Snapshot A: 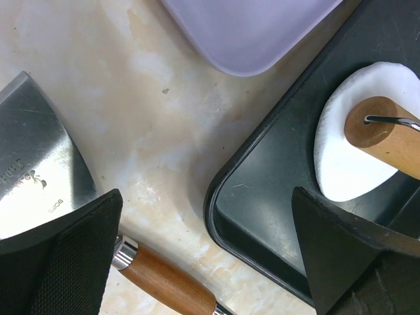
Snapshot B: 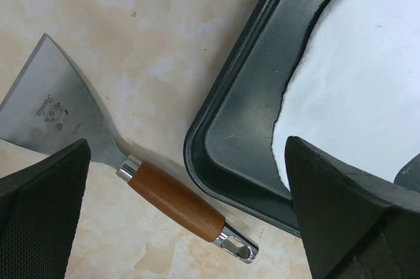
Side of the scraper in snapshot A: left.
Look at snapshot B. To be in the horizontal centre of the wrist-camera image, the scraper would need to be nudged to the right.
